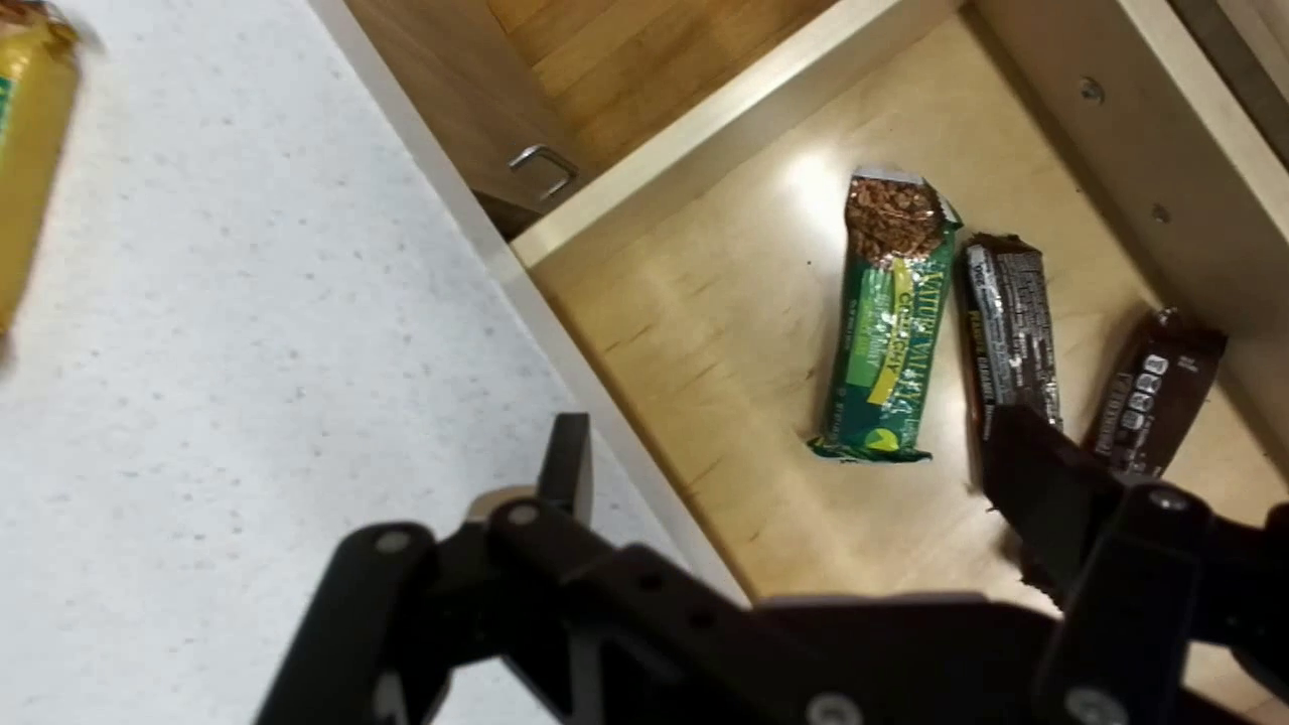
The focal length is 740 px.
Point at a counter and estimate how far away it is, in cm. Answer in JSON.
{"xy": [283, 302], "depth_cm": 23.2}
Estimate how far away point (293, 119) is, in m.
0.227
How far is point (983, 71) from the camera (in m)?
0.338
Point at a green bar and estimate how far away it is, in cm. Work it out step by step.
Position in the image: (885, 321)
Edges: (866, 460), (911, 176)
Apparent size = √((911 - 866)² + (460 - 176)²) = 288 px
Physical size ≈ 13.1 cm
Distance = focal length · physical size / apparent size = 740 · 13.1 / 288 = 33.7 cm
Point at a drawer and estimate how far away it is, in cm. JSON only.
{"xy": [736, 121], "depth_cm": 27.3}
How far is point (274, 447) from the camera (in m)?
0.237
